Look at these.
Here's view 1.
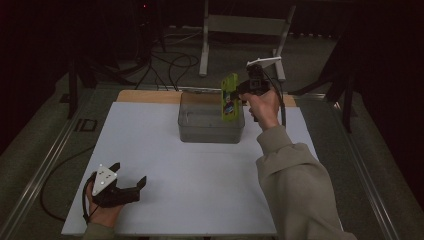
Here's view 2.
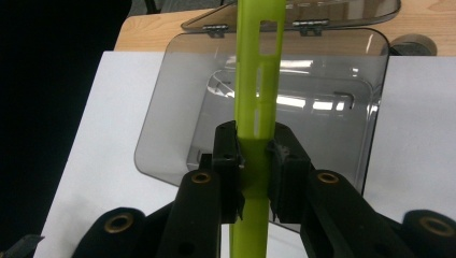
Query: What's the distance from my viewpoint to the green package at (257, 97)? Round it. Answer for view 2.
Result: 0.09 meters or so.
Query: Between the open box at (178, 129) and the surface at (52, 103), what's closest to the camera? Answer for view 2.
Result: That's the open box at (178, 129).
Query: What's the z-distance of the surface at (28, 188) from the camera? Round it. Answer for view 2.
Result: About 0.54 meters.
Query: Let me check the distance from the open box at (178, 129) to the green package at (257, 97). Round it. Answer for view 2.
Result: 0.25 meters
